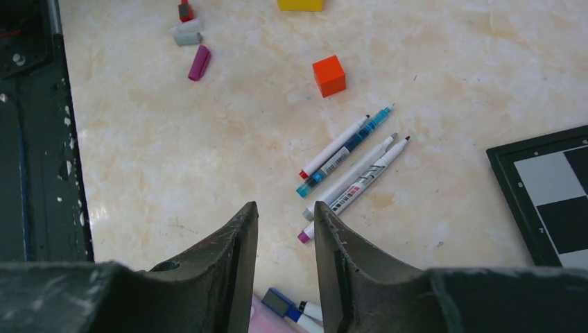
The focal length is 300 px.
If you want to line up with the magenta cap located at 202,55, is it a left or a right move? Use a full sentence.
For alignment with the magenta cap located at 202,55, the direction of travel is left.
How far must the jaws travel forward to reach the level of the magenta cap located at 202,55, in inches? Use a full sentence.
Along where the gripper points, the separation between its tips and the magenta cap located at 202,55 is 9.2 inches.
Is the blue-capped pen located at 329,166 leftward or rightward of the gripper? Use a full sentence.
From the hand's current position, the blue-capped pen located at 329,166 is to the right.
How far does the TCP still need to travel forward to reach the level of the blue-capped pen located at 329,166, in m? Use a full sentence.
In the pointing direction, the distance still to close between the jaws and the blue-capped pen located at 329,166 is 0.095 meters.
